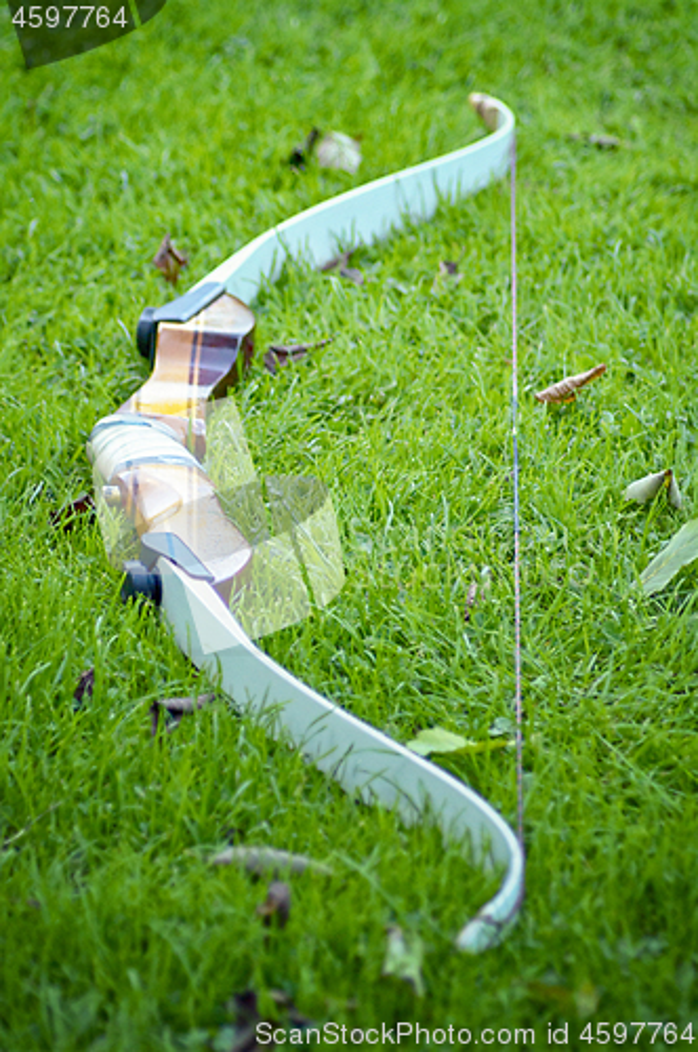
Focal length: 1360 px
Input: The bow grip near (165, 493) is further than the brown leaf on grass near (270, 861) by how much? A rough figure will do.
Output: The depth of the bow grip near (165, 493) minus the depth of the brown leaf on grass near (270, 861) comes out to 17 centimetres.
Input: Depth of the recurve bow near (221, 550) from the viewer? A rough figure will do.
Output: From the lens, the recurve bow near (221, 550) is about 89 centimetres away.
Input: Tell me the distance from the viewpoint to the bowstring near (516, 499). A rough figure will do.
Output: Seen from the camera, the bowstring near (516, 499) lies at a depth of 92 centimetres.
